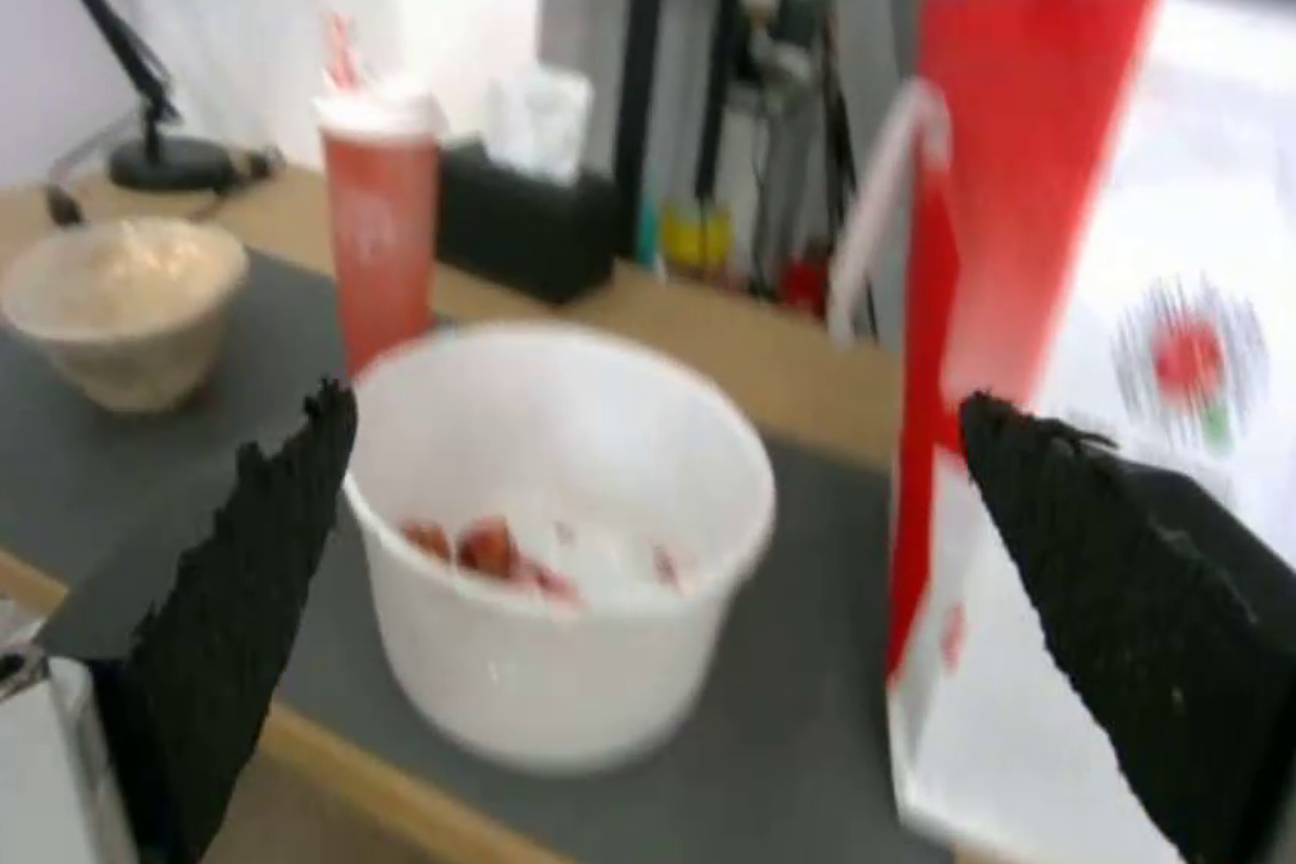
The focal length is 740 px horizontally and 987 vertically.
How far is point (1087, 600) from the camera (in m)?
0.10
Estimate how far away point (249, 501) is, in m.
0.09
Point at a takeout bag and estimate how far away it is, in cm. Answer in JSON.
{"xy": [1122, 260], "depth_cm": 28.5}
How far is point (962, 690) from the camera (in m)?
0.34
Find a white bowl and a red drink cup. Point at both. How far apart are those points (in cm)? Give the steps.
White bowl: pixel (481, 420), depth ≈ 48.6 cm
Red drink cup: pixel (380, 127), depth ≈ 47.7 cm
Gap in the image plane ≈ 15.6 cm
Depth gap = 48.6 - 47.7 = 0.9 cm
Straight-line distance = √(gap in the image plane² + depth gap²) = √(15.6² + 0.9²) = 15.6 cm
